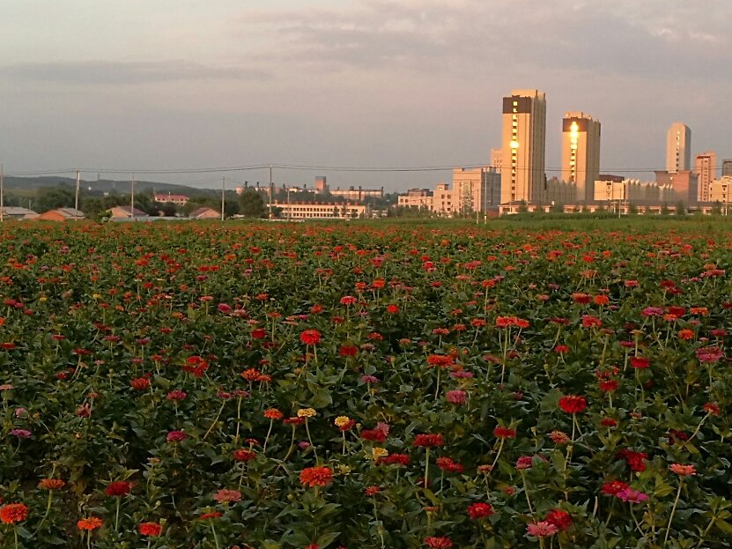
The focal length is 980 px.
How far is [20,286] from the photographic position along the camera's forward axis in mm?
9125

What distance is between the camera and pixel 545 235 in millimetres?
12524

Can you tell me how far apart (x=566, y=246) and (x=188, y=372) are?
6240 millimetres

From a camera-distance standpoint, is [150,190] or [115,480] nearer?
[115,480]

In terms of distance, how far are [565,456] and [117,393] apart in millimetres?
2373

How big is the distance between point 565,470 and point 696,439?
1.29 m

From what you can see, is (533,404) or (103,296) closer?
(533,404)

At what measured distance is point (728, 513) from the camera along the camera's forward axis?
322 centimetres

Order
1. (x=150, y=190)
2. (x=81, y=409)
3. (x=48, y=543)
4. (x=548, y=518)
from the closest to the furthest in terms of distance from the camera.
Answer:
(x=548, y=518) → (x=48, y=543) → (x=81, y=409) → (x=150, y=190)

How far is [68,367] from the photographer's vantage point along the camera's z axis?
5.44 meters

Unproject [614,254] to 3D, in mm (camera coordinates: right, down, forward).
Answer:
(2397, -195, 9383)

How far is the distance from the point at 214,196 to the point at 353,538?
61.8 m

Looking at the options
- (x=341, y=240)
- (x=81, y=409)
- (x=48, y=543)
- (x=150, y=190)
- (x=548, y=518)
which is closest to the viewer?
(x=548, y=518)

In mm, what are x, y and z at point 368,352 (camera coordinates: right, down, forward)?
(15, 423, 5268)

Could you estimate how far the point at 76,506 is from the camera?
4261 millimetres

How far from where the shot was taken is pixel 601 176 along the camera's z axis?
68081 mm

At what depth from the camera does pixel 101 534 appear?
3232 millimetres

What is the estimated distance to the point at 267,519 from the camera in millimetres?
3522

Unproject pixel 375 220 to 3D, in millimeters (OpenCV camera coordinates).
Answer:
(308, -1680, 30554)

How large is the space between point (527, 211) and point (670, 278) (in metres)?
30.2

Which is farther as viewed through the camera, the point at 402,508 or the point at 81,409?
the point at 81,409

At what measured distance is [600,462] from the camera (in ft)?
12.5

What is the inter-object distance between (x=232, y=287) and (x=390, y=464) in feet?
15.0
